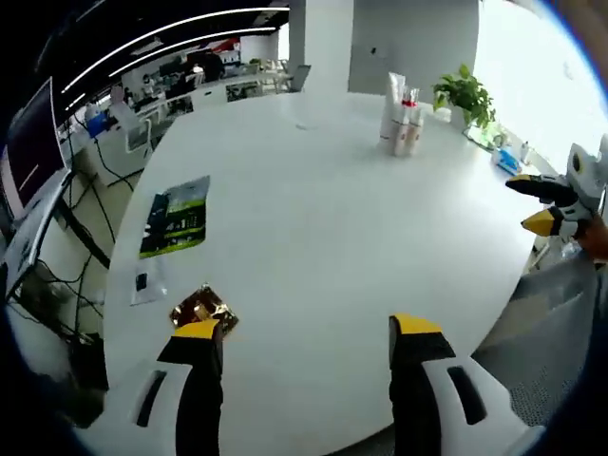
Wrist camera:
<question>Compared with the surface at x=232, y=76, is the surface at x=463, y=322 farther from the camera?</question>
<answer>No</answer>
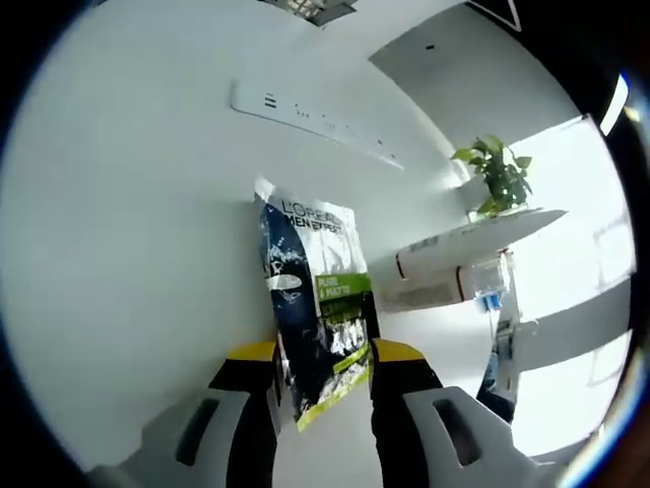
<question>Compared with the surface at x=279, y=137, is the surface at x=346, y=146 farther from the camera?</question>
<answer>Yes</answer>
